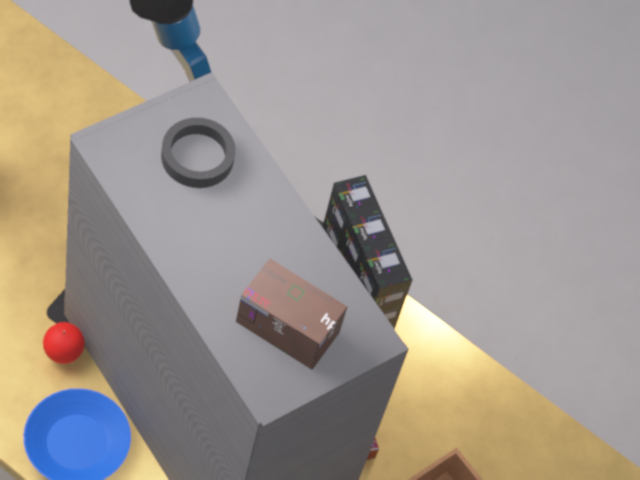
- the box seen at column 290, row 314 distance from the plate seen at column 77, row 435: 2 feet
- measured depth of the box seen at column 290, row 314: 8 feet
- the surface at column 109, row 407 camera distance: 9 feet
